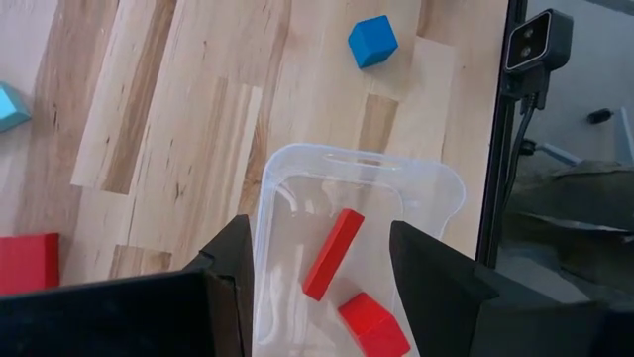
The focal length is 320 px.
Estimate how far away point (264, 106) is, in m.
0.286
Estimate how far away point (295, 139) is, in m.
0.288
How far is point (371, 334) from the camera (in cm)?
22.2
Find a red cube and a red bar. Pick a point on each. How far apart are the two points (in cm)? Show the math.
Red cube: at (370, 322), depth ≈ 22.9 cm
Red bar: at (344, 231), depth ≈ 25.9 cm
Offset in the image plane ≈ 6.3 cm
Depth offset = 25.9 − 22.9 = 3.0 cm
Straight-line distance = √(offset in the image plane² + depth offset²) = √(6.3² + 3.0²) = 7.0 cm
